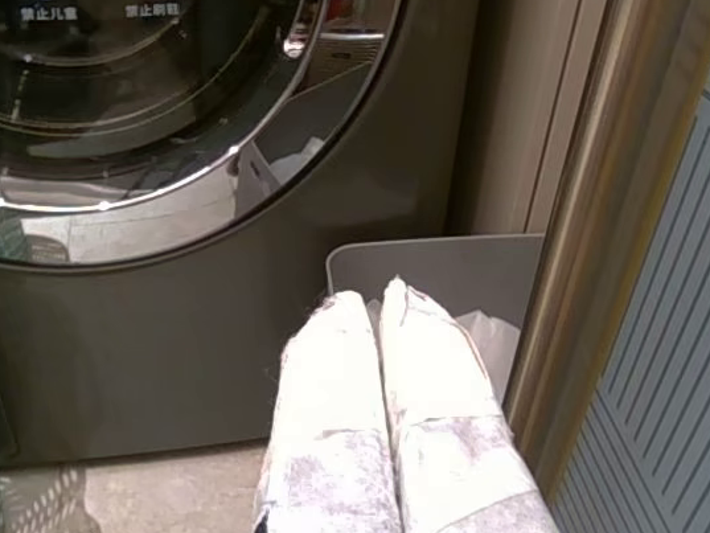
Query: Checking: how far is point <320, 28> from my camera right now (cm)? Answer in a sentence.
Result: Point <320, 28> lies at roughly 68.5 centimetres from the camera.
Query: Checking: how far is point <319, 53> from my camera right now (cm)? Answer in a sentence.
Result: Point <319, 53> lies at roughly 69.6 centimetres from the camera.
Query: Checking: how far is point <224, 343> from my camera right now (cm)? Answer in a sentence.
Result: Point <224, 343> lies at roughly 86.0 centimetres from the camera.
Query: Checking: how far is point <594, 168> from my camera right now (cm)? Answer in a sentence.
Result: Point <594, 168> lies at roughly 31.8 centimetres from the camera.
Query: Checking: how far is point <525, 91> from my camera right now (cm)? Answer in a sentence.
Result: Point <525, 91> lies at roughly 76.0 centimetres from the camera.
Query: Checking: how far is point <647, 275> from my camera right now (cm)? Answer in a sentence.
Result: Point <647, 275> lies at roughly 37.7 centimetres from the camera.
